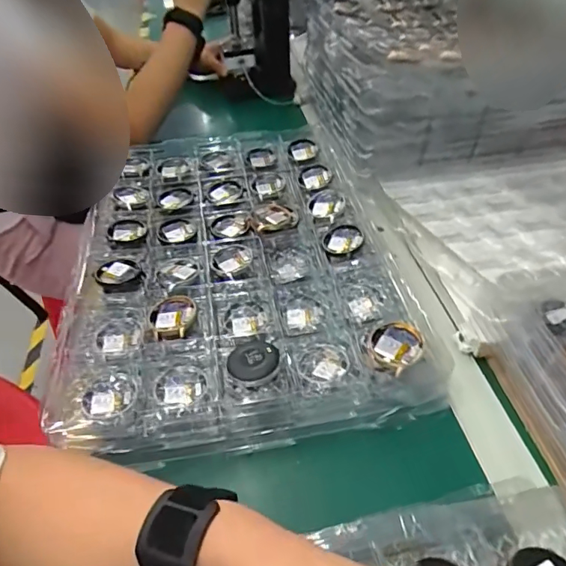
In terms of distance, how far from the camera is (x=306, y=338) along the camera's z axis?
1.320ft

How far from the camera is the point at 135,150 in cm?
62.8

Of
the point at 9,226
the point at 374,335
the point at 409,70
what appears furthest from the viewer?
the point at 9,226

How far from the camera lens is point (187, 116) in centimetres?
87.6

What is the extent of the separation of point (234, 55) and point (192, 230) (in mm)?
458

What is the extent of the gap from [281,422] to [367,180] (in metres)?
0.352

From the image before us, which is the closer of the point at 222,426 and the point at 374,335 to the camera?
the point at 222,426

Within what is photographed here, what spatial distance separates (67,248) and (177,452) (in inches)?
24.53

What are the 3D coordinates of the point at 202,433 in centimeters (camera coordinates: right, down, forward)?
(-5.7, 10.7, 33.2)

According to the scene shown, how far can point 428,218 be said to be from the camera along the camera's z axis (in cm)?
47.8

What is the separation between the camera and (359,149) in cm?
58.4

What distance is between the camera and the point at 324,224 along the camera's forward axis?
0.510m

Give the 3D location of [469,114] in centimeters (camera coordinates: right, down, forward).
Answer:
(21.4, -19.4, 53.7)

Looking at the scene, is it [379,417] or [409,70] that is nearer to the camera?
[379,417]

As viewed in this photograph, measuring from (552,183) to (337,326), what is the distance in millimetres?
329

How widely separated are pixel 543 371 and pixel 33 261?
0.839 metres

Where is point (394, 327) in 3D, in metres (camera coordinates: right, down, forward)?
(0.092, 0.037, 0.386)

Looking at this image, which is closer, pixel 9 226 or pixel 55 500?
pixel 55 500

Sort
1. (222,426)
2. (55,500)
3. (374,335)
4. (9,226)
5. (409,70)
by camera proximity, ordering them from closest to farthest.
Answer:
(55,500) → (222,426) → (374,335) → (409,70) → (9,226)

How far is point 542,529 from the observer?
0.277 meters

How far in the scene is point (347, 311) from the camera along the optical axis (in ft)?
1.392

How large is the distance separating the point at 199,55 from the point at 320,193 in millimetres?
434

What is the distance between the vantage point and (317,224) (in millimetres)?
512
